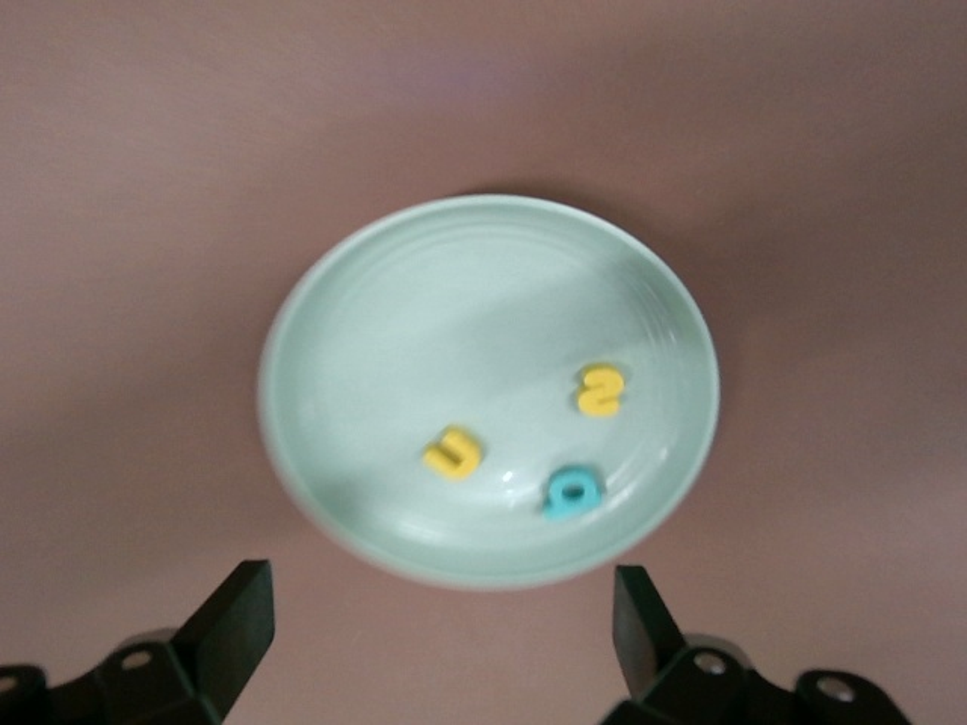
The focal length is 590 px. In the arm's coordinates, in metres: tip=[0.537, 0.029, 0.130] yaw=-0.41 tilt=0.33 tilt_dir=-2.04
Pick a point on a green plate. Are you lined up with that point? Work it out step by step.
Green plate: pixel (461, 316)
Going straight down, the gripper lands at: (466, 382)
Gap right in the image: about 0.000 m
Gap up in the image: about 0.034 m
Image right, in the arm's axes = (cos(yaw), sin(yaw)) = (cos(-0.41), sin(-0.41)) = (0.917, -0.399)
Image up, in the arm's axes = (-sin(yaw), cos(yaw)) = (0.399, 0.917)
Move = gap right * image right + gap up * image up = 0.000 * (0.917, -0.399) + 0.034 * (0.399, 0.917) = (0.014, 0.031) m
New position = tip + move = (0.537, 0.029) + (0.014, 0.031) = (0.551, 0.060) m
Distance to move = sqrt(0.014^2 + 0.031^2) = 0.034 m
Lined up (within 0.02 m)? 0.034 >= 0.02, so no
